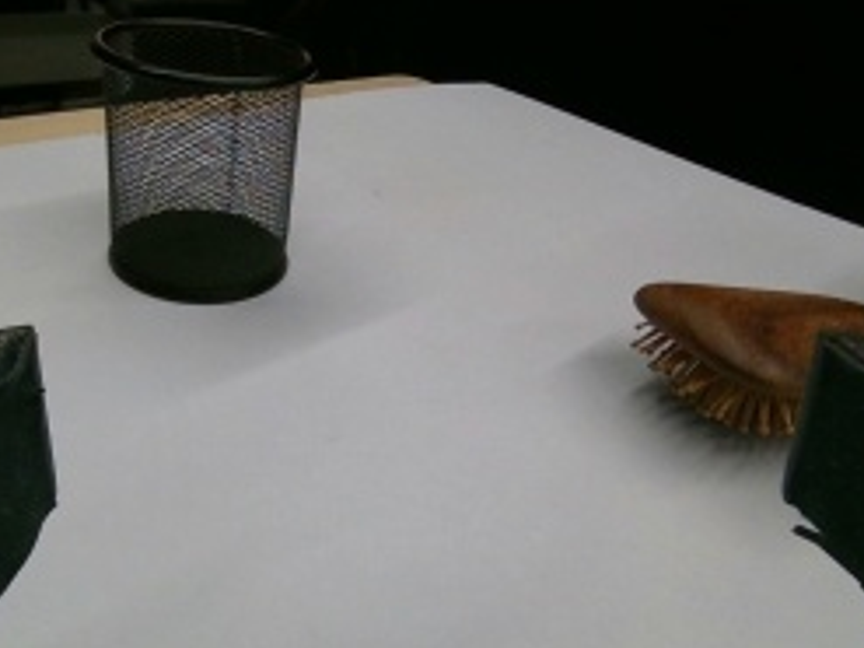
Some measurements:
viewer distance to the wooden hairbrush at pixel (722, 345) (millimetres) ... 289
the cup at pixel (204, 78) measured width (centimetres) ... 8
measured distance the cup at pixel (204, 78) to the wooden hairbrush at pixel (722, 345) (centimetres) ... 22
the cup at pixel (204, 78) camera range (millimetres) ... 273
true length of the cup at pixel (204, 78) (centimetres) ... 12
